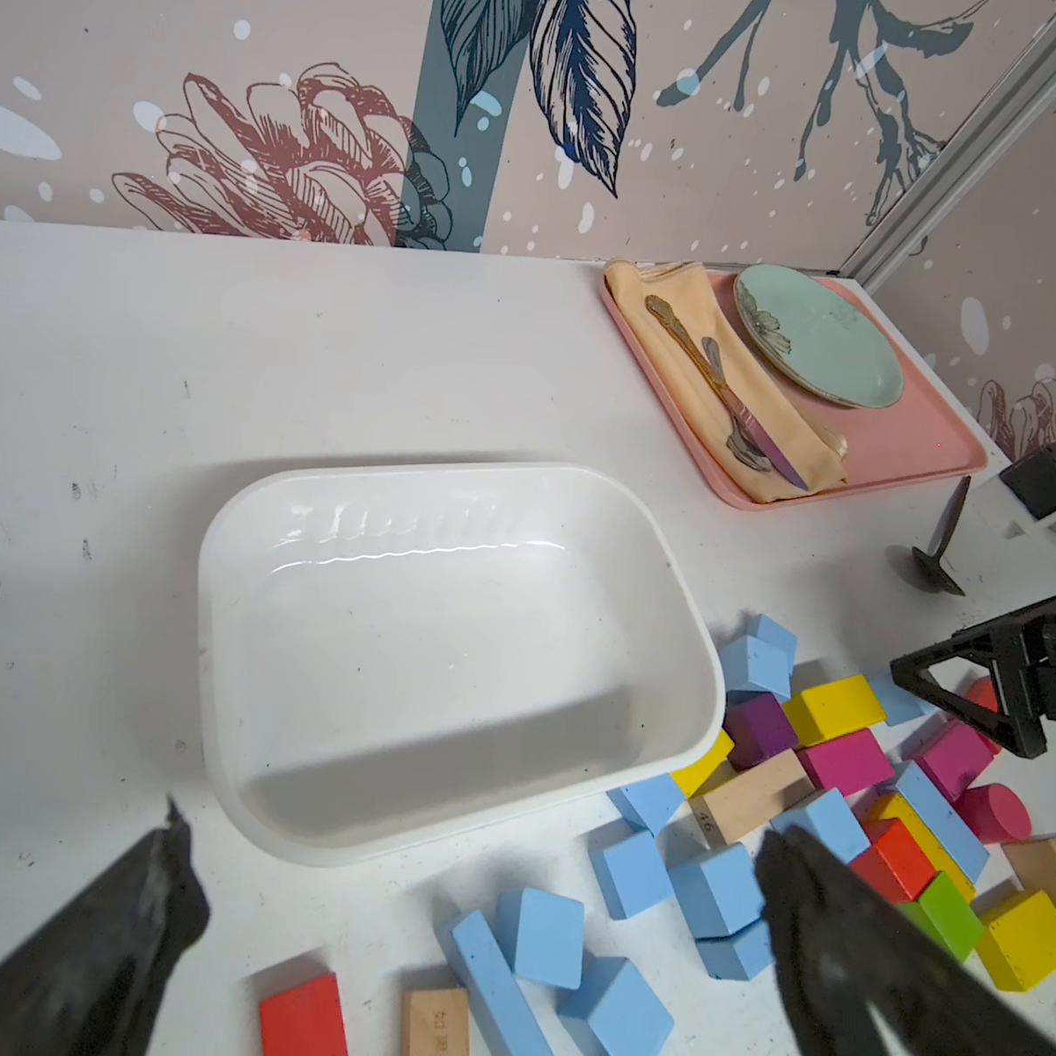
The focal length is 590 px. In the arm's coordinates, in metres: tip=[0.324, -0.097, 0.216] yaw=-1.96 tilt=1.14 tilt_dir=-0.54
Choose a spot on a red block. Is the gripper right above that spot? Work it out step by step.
Red block: pixel (291, 1021)
Spot straight below the gripper: (330, 940)
Gap right in the image ≈ -0.013 m
Gap up in the image ≈ -0.025 m
Image right, in the arm's axes = (cos(yaw), sin(yaw)) = (cos(-1.96), sin(-1.96)) = (-0.379, -0.925)
Image up, in the arm's axes = (-sin(yaw), cos(yaw)) = (0.925, -0.379)
Move = gap right * image right + gap up * image up = -0.013 * (-0.379, -0.925) + (-0.025) * (0.925, -0.379) = (-0.018, 0.021) m
New position = tip + move = (0.324, -0.097) + (-0.018, 0.021) = (0.306, -0.076) m
Distance to move = sqrt((-0.018)^2 + 0.021^2) = 0.028 m
Lined up (within 0.02 m)? 0.028 >= 0.02, so no
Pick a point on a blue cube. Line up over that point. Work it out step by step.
Blue cube: pixel (538, 918)
Spot straight below the gripper: (330, 940)
Gap right in the image ≈ 0.083 m
Gap up in the image ≈ 0.006 m
Image right, in the arm's axes = (cos(yaw), sin(yaw)) = (cos(-1.96), sin(-1.96)) = (-0.379, -0.925)
Image up, in the arm's axes = (-sin(yaw), cos(yaw)) = (0.925, -0.379)
Move = gap right * image right + gap up * image up = 0.083 * (-0.379, -0.925) + 0.006 * (0.925, -0.379) = (-0.026, -0.079) m
New position = tip + move = (0.324, -0.097) + (-0.026, -0.079) = (0.298, -0.176) m
Distance to move = sqrt((-0.026)^2 + (-0.079)^2) = 0.083 m
Lined up before the move (within 0.02 m)? 0.083 >= 0.02, so no
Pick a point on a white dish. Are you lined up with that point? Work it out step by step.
White dish: pixel (461, 657)
Spot straight below the gripper: (330, 940)
Gap right in the image ≈ 0.055 m
Gap up in the image ≈ 0.124 m
Image right, in the arm's axes = (cos(yaw), sin(yaw)) = (cos(-1.96), sin(-1.96)) = (-0.379, -0.925)
Image up, in the arm's axes = (-sin(yaw), cos(yaw)) = (0.925, -0.379)
Move = gap right * image right + gap up * image up = 0.055 * (-0.379, -0.925) + 0.124 * (0.925, -0.379) = (0.094, -0.098) m
New position = tip + move = (0.324, -0.097) + (0.094, -0.098) = (0.418, -0.195) m
Distance to move = sqrt(0.094^2 + (-0.098)^2) = 0.136 m
Lined up (within 0.02 m)? 0.136 >= 0.02, so no
